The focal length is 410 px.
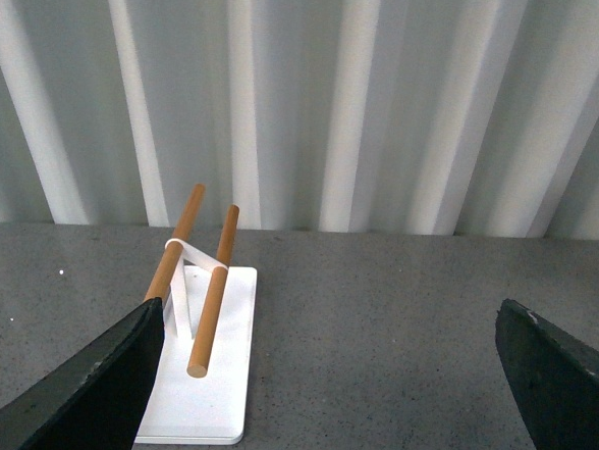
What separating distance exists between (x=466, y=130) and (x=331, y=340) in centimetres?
35.1

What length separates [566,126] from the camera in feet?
1.893

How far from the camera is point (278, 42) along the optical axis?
20.53 inches

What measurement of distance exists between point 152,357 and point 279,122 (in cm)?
52.5

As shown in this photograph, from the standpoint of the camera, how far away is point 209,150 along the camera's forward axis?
651 mm

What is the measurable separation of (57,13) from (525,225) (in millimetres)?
757

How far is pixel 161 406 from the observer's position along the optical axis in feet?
1.256

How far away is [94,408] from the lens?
0.069 m

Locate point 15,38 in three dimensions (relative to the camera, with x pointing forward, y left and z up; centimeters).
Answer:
(49.4, 35.2, 23.2)

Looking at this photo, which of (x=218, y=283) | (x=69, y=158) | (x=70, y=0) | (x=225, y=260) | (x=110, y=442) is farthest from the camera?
(x=69, y=158)

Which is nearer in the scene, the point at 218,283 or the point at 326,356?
the point at 218,283

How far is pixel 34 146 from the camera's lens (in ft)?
1.896

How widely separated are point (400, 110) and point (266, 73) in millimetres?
208

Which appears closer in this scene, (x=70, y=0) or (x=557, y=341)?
(x=557, y=341)

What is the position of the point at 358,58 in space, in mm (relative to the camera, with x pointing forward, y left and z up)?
(530, -76, 215)

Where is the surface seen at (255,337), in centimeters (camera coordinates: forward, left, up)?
(46.9, 5.1, -13.0)

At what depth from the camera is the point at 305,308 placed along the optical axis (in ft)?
1.686

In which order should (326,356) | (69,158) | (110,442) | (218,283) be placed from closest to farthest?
(110,442)
(218,283)
(326,356)
(69,158)

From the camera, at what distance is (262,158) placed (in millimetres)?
599

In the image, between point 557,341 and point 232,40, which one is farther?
point 232,40

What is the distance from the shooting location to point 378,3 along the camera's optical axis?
1.616 feet

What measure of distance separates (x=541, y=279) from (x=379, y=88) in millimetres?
364

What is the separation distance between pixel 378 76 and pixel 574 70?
0.841ft
